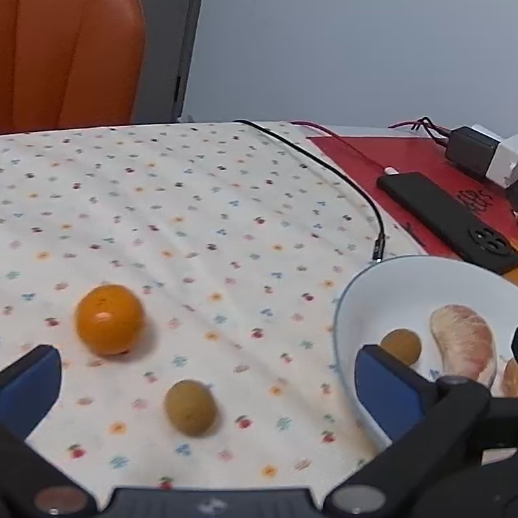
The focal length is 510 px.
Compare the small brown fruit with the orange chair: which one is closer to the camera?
the small brown fruit
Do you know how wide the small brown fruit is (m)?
approximately 0.026 m
